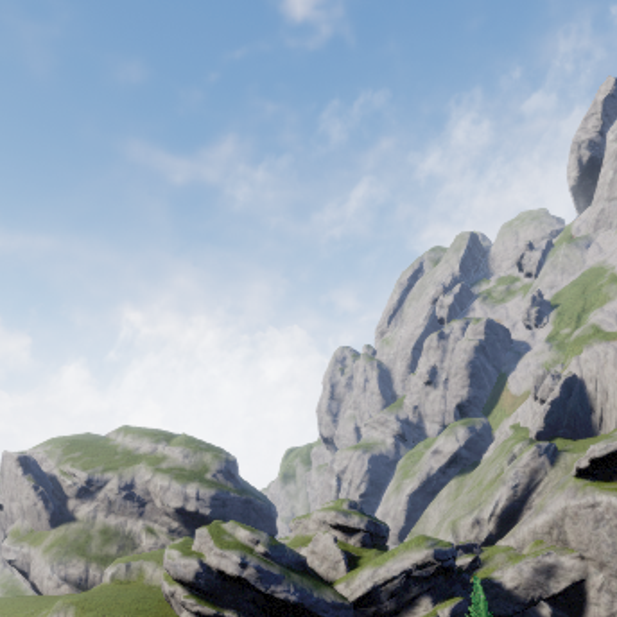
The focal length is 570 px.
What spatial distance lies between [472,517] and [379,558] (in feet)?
66.6

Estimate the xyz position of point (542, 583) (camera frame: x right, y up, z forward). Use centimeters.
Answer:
(2280, -2784, 5690)

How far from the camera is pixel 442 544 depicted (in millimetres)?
54740

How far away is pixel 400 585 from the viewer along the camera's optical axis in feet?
172

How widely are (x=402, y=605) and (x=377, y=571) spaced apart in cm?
378

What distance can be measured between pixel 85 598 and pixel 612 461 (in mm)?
56302

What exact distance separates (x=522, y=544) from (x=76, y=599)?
48698mm

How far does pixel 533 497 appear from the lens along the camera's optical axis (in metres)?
71.9

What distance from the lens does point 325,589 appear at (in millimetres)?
51981

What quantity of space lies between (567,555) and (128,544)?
5210cm

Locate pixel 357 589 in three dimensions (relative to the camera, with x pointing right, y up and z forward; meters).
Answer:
(4.53, -27.20, 52.41)

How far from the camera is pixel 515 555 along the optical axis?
61.0 m

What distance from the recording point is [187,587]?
51.0 metres

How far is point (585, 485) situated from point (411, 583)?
848 inches

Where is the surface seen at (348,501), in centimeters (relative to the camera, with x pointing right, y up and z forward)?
(437, -2306, 6543)

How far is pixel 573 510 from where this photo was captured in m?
59.2

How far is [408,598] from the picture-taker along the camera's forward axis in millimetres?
52042

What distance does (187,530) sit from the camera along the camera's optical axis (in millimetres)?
74126
